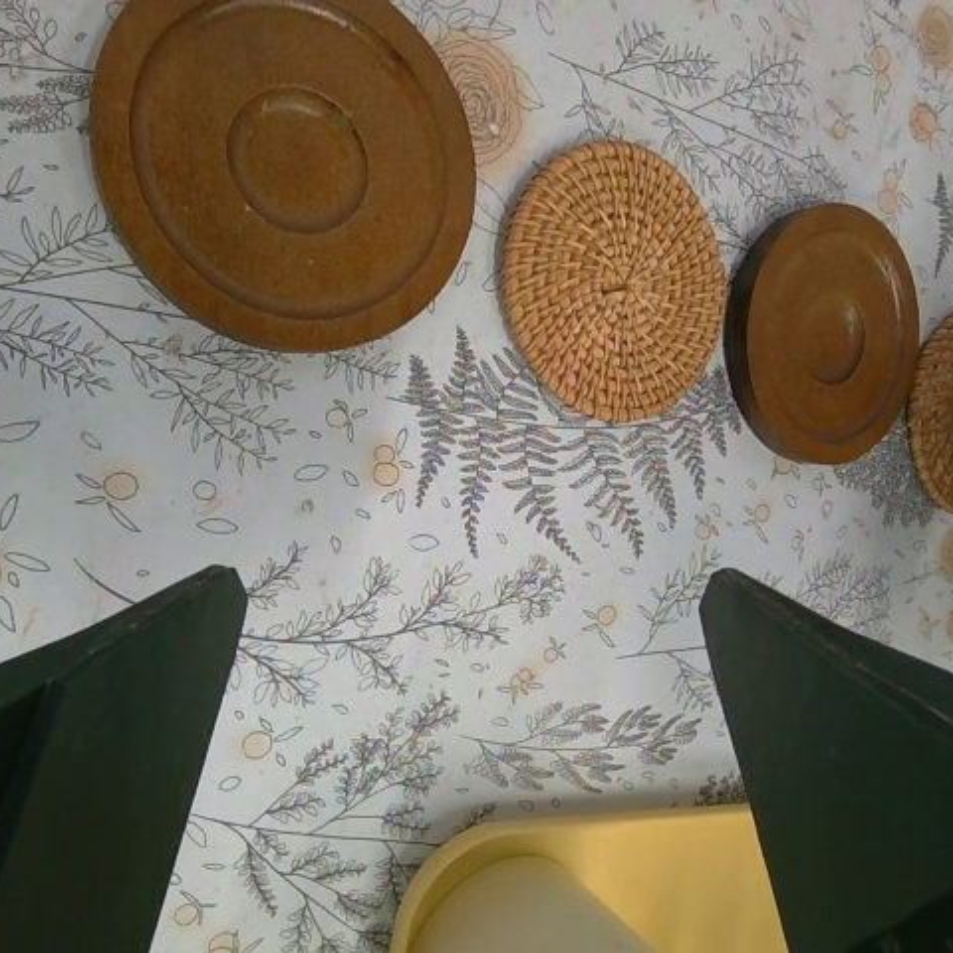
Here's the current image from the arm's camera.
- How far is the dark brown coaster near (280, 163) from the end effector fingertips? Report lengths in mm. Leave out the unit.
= 141
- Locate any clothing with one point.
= can't see any clothing
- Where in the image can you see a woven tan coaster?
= (612, 280)
